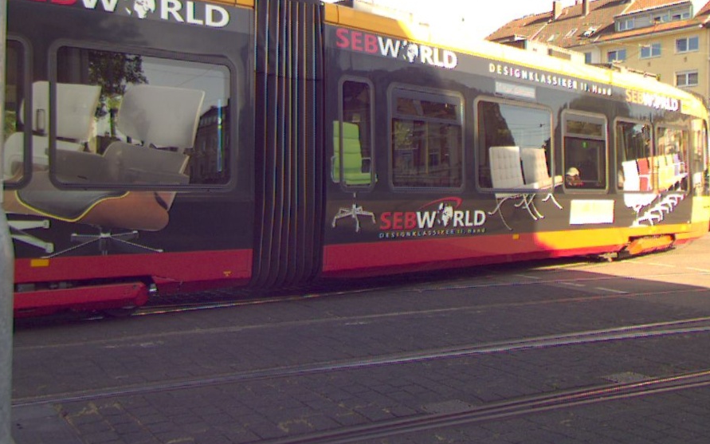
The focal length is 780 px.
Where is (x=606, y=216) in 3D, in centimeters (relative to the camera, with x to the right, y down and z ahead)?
(425, -10, 1352)

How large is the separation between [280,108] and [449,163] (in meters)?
3.82

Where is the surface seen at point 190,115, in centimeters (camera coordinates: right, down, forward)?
(-162, -101, 758)

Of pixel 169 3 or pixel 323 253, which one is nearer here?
pixel 169 3

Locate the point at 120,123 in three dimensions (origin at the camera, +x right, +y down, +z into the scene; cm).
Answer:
(-217, -87, 712)

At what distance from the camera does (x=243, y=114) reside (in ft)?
26.5

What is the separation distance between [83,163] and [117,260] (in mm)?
918

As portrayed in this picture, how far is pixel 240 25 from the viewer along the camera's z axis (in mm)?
7885

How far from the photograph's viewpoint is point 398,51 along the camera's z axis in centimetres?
951

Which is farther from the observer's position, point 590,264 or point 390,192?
point 590,264

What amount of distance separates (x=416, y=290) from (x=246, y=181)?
2.75 m

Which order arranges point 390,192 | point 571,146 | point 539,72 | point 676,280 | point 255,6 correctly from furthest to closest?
point 571,146 → point 539,72 → point 676,280 → point 390,192 → point 255,6

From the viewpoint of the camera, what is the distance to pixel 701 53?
64.5m

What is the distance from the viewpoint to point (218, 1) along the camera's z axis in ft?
25.2

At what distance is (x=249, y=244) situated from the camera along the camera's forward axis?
809 centimetres

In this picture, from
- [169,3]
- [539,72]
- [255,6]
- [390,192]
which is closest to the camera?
[169,3]

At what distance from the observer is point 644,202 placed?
14.9 m

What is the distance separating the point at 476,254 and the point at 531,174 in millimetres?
1657

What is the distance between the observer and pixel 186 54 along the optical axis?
24.9ft

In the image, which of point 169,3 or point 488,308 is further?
point 488,308

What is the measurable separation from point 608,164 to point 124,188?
30.5ft

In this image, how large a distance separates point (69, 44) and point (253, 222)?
2.50 metres

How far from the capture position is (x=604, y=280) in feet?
35.3
